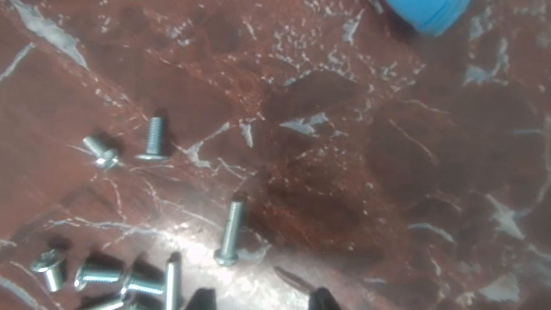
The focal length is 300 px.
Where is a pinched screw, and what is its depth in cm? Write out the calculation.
Position in the image: (104, 153)
Edge pixels: (94, 136), (111, 167)
Span in the image = sqrt((111 - 94)**2 + (167 - 136)**2) = 35 px
Physical span ~ 1.3 cm
Distance = focal length * physical span / span in the image = 300 * 1.3 / 35 = 11.1 cm
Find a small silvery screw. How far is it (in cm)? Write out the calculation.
Position in the image: (45, 265)
Edge pixels: (42, 254), (63, 280)
Span in the image = sqrt((63 - 42)**2 + (280 - 254)**2) = 33 px
Physical span ~ 1.4 cm
Distance = focal length * physical span / span in the image = 300 * 1.4 / 33 = 12.7 cm
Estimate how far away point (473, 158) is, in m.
0.106
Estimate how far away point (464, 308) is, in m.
0.113
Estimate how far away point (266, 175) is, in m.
0.114
